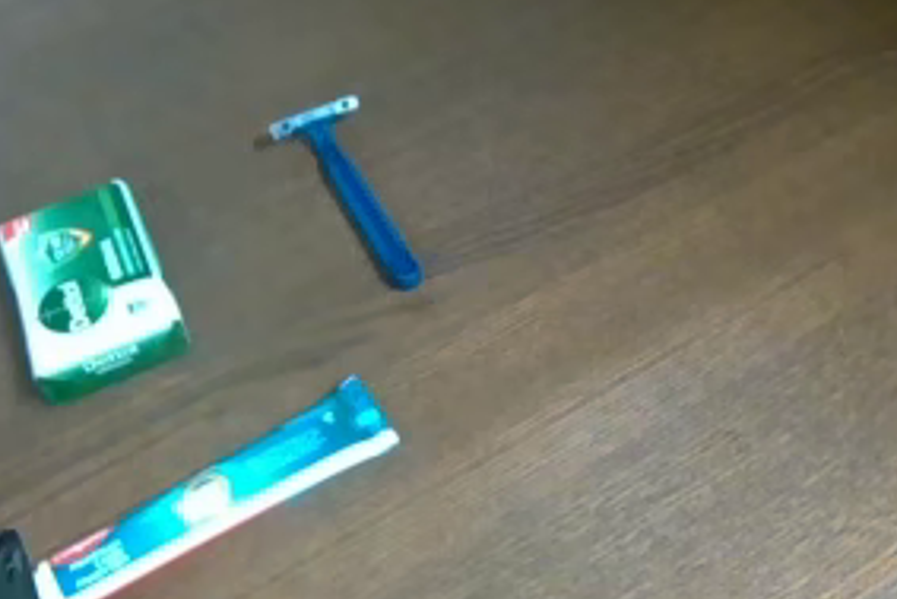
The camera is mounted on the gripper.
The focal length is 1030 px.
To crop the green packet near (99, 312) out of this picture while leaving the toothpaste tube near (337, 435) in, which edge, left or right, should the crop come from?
left

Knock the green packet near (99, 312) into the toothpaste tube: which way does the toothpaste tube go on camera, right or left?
right

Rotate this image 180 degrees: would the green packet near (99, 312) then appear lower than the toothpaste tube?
yes

